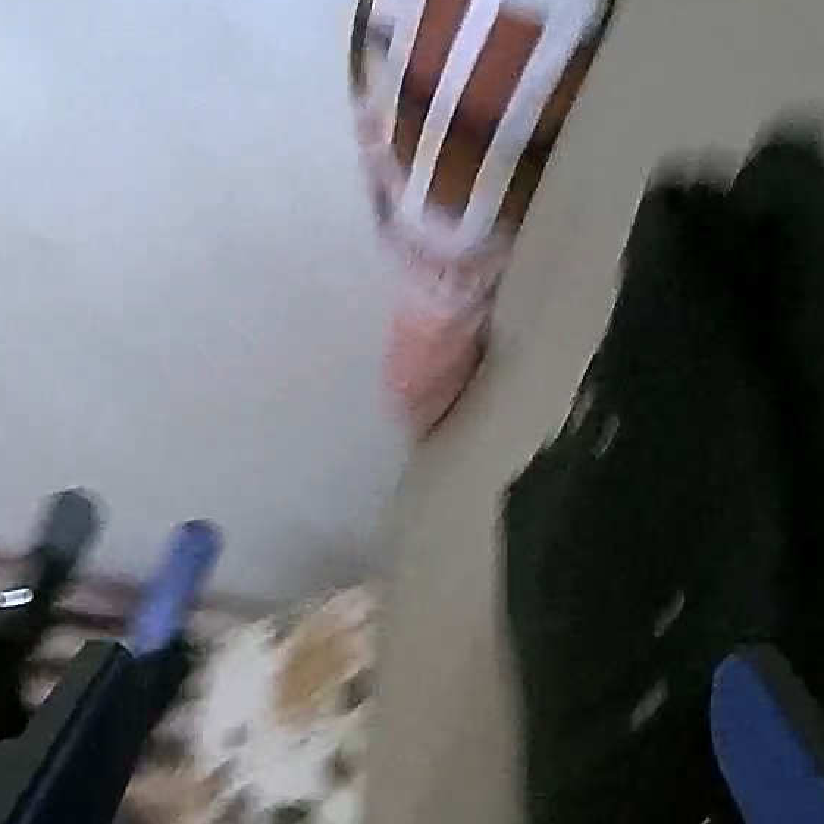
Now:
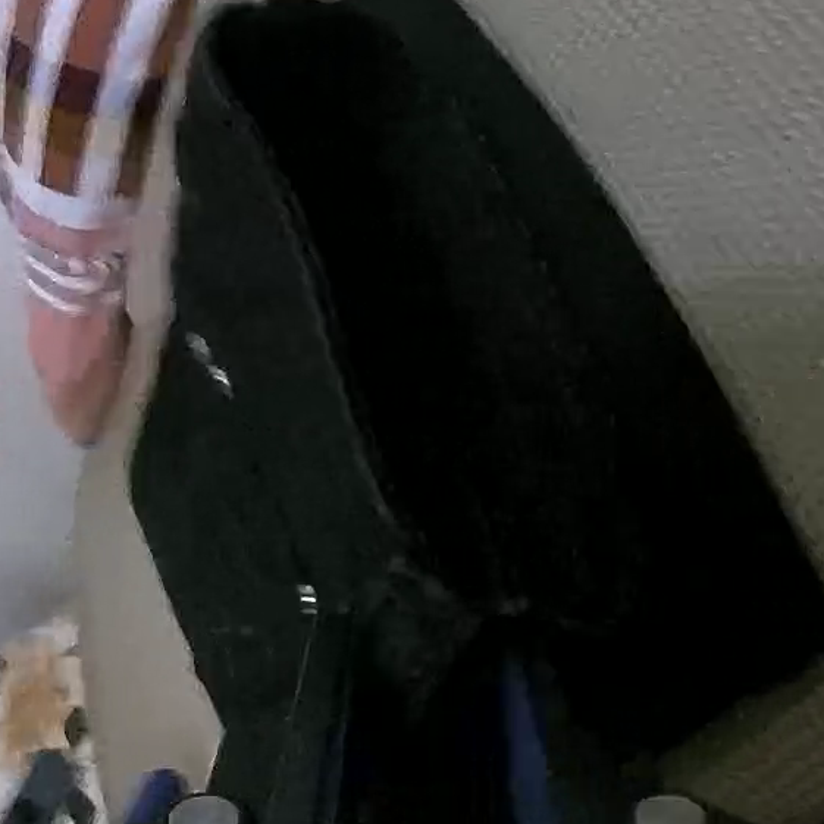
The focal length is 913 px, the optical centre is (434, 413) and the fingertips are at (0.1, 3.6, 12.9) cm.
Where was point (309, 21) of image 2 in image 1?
[743, 215]
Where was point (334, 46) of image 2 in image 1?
[761, 238]
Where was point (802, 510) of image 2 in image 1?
out of view
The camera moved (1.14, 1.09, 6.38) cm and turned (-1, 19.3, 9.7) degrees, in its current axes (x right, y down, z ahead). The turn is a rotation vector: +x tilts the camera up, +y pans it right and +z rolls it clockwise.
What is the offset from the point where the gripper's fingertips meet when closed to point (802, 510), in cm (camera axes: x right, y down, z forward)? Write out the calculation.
Same point in image 1: out of view, so can't triangulate
Depth ~ 13.0 cm
Right of the camera ~ 5.6 cm
Down from the camera ~ 1.5 cm
From the fingertips = (right, down, depth) - fingertips = (5.6, 1.5, 13.0) - (0.1, 3.6, 12.9) = (5.5, -2.1, 0.1) cm
Would closing now pinch that exact spot? no
